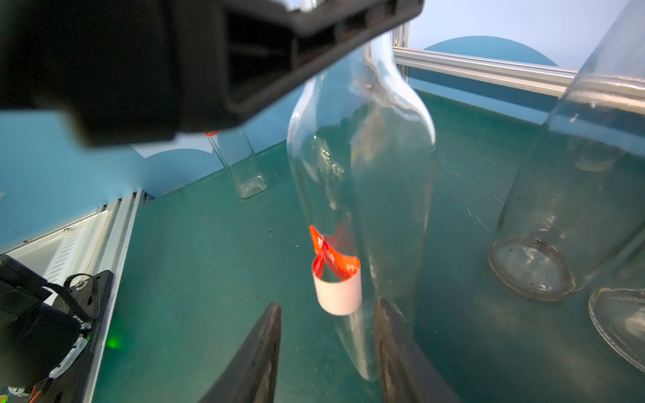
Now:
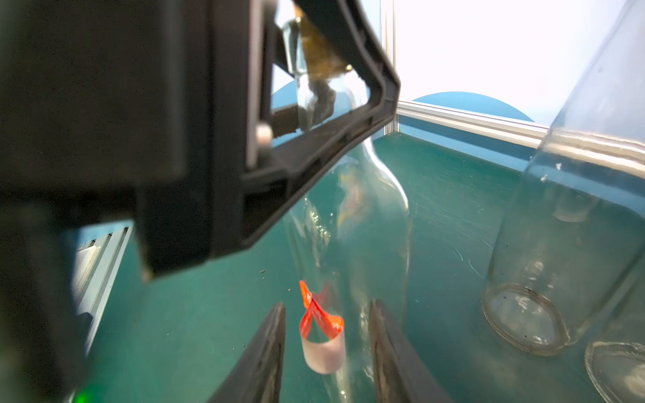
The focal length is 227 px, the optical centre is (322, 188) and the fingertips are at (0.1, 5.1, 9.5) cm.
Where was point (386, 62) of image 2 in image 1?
out of view
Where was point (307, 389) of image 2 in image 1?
[318, 333]
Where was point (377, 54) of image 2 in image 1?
out of view
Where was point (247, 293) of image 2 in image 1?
[256, 250]
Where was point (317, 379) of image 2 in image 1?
[328, 324]
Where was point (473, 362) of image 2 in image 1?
[477, 308]
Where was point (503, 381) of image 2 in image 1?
[505, 324]
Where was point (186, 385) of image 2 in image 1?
[205, 330]
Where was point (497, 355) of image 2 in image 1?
[500, 302]
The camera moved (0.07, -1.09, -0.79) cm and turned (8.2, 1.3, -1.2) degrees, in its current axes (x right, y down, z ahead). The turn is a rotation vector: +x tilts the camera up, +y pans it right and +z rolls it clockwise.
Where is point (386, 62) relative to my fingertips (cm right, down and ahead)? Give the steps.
Same point in image 1: out of view, so can't triangulate
Estimated depth ~ 7.8 cm
Right of the camera ~ 2.2 cm
Down from the camera ~ -4.0 cm
Offset = (right, down, depth) - fingertips = (2.2, -4.0, 7.8) - (0.1, 5.1, 9.5) = (2.1, -9.1, -1.7) cm
If I closed now, would that point be between the fingertips? no
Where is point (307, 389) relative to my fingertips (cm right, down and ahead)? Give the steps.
Same point in image 1: (318, 333)
Lens distortion: small
Without the rotation = (318, 333) rotated by (-8.2, -1.3, 1.2) degrees = (308, 384)
Parallax in y = 384 - 389 = -5 px, too small to triangulate
Estimated depth ~ 22.1 cm
Right of the camera ~ -1.5 cm
Down from the camera ~ 18.4 cm
Offset = (right, down, depth) - fingertips = (-1.5, 18.4, 22.1) - (0.1, 5.1, 9.5) = (-1.6, 13.3, 12.6) cm
If I closed now, would that point be between the fingertips? no
